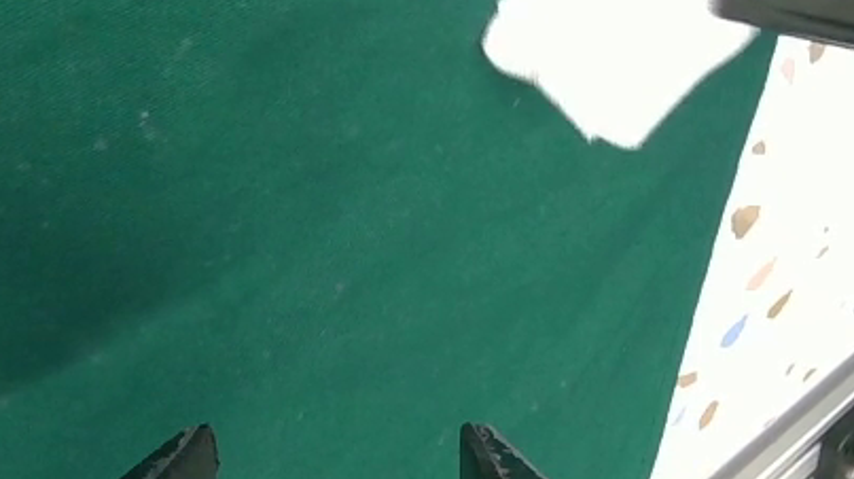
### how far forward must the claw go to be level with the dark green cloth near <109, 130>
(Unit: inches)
1.8 in.

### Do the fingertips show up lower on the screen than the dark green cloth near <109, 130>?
Yes.

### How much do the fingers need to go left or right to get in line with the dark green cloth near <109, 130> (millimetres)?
Left: 43 mm.

